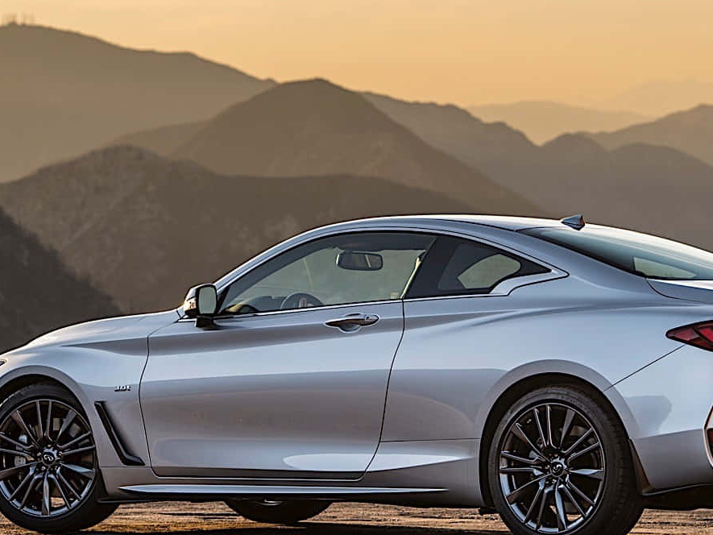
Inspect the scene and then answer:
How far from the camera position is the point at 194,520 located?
1180 cm

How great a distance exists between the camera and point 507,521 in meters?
9.46

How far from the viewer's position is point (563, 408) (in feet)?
30.5

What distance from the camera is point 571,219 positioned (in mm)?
10210

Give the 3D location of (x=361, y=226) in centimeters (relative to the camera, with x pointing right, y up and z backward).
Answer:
(3, 22, -1041)

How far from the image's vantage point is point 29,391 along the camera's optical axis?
11.1 meters

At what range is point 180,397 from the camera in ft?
34.5

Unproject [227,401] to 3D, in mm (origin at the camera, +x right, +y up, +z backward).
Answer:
(-690, -719, -10333)

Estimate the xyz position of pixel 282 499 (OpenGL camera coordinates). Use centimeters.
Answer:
(-39, -123, -1015)

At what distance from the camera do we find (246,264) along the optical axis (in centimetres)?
1080

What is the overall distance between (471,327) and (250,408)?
136 cm

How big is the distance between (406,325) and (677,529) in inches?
91.4

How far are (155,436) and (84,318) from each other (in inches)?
2559

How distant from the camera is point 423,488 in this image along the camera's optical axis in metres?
9.64

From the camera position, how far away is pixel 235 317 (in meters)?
10.5

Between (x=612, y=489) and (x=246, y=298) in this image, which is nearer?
(x=612, y=489)

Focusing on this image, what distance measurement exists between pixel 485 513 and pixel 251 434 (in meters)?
1.56

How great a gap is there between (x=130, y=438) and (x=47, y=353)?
2.62ft

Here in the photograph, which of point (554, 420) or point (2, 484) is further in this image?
point (2, 484)

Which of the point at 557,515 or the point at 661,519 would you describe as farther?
the point at 661,519

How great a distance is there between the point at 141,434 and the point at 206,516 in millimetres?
1576
